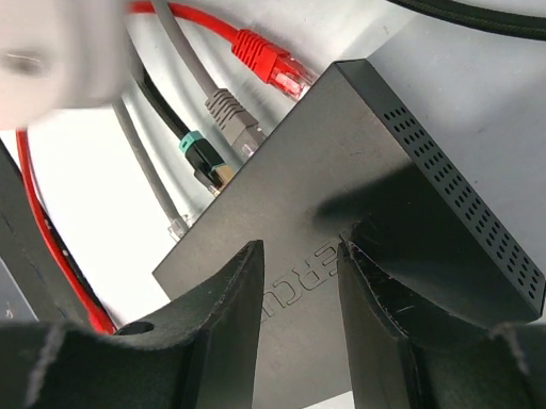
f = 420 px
hand lined up w/ the switch at [310, 157] to within 3.2 centimetres?
A. Yes
B. No
A
What is the depth value of the switch at [310, 157]?
A. 9.6 centimetres
B. 6.1 centimetres
C. 14.9 centimetres
D. 23.2 centimetres
C
The red plug at [268, 53] — how far ahead of the fingertips along the approach axis?
A. 29.3 centimetres
B. 3.2 centimetres
C. 6.7 centimetres
D. 14.0 centimetres
C
State the lateral offset of the red plug at [268, 53] with respect to the gripper tips.
1.3 centimetres left.
